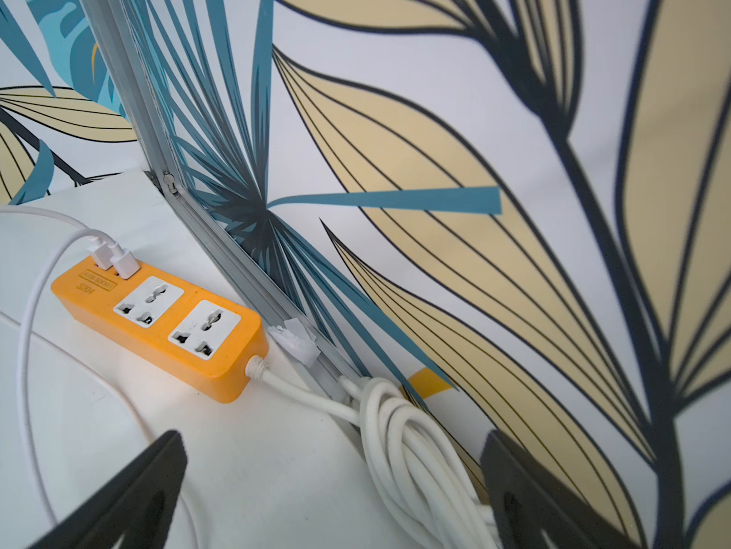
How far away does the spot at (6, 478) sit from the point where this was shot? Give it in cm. 15.2 cm
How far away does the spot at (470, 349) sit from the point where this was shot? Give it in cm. 16.9 cm
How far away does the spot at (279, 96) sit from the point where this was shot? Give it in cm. 18.8 cm
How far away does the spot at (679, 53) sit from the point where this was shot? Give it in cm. 7.9 cm
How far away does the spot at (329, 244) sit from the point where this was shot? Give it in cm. 21.6 cm
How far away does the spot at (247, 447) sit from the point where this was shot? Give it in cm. 17.9 cm
